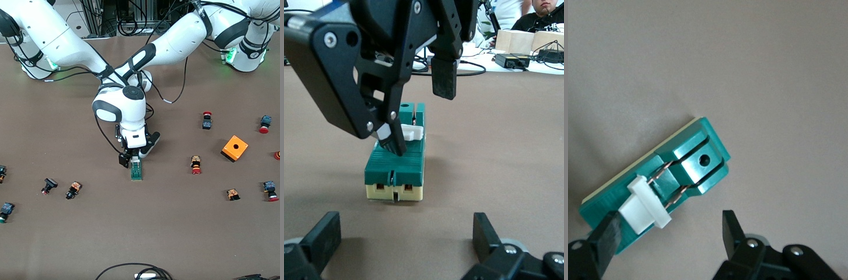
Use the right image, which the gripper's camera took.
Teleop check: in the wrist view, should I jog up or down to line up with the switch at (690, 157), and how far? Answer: up: 4.8 cm
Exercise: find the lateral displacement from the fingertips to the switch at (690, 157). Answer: right: 1.4 cm
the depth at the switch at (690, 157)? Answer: approximately 15.8 cm
